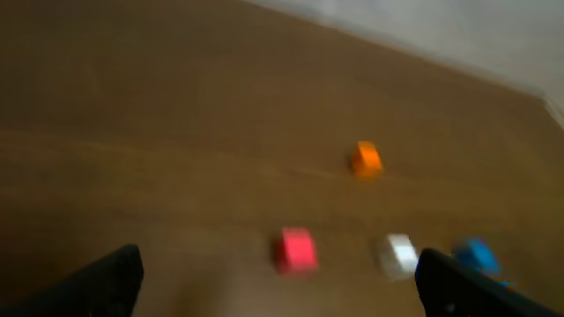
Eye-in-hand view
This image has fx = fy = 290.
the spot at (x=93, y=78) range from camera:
29.3 cm
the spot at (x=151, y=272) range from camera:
21.6 cm
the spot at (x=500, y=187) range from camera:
46.8 cm
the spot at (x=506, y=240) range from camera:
39.5 cm
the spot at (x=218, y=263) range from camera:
23.7 cm
